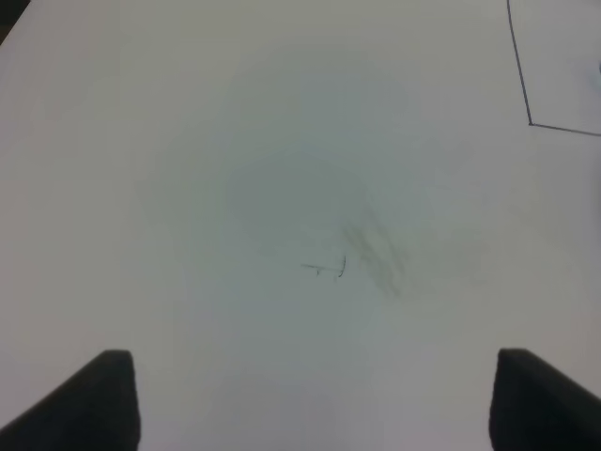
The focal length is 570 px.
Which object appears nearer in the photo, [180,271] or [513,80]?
[180,271]

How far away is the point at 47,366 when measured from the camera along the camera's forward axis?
1.092 ft

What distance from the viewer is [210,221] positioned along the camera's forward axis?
1.349 ft

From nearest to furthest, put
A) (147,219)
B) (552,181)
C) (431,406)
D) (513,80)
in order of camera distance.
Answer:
(431,406) < (147,219) < (552,181) < (513,80)

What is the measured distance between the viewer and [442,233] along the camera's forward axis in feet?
1.402

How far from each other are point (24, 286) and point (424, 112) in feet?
1.152

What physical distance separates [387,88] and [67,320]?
13.32 inches

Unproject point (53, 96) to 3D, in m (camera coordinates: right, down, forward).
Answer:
(-0.200, -0.102, 0.469)

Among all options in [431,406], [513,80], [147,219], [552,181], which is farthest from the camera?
[513,80]

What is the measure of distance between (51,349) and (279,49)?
341 millimetres

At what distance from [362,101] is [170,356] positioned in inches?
11.27

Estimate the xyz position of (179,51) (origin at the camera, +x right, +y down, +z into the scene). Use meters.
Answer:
(-0.109, -0.156, 0.525)

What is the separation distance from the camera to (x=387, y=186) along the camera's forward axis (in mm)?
451

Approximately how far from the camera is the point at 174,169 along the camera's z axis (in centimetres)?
43.8

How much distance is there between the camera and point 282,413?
330 millimetres

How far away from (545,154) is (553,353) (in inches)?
7.62

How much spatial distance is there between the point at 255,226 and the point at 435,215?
138 mm

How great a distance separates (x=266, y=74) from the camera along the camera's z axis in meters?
0.521

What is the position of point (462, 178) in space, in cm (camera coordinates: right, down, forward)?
(13.3, -3.6, 46.7)

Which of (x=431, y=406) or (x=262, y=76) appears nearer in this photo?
(x=431, y=406)

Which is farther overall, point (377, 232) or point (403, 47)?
point (403, 47)

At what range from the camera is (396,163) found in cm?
46.8

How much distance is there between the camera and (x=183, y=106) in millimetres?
482
